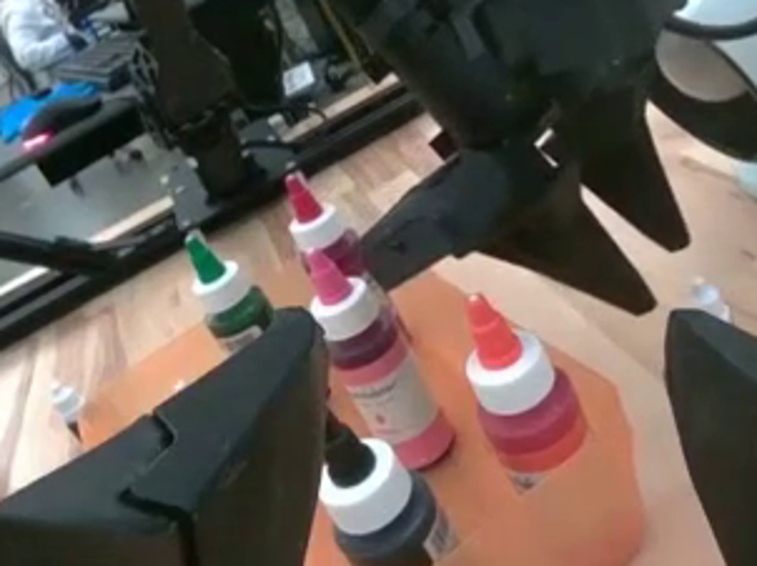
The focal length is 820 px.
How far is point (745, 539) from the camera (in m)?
0.09
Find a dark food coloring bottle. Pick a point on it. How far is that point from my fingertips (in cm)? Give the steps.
Where the fingertips would meet: at (501, 342), depth ≈ 10.9 cm
Dark food coloring bottle: at (394, 529), depth ≈ 24.8 cm
Forward = object depth - fingertip depth = 24.8 - 10.9 = 13.9 cm
Right of the fingertips ≈ -1.9 cm
Down from the fingertips ≈ 8.1 cm
Distance = √(forward² + right² + down²) = √(13.9² + (-1.9)² + 8.1²) = 16.2 cm
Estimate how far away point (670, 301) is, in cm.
41.7
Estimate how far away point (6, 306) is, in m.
0.77
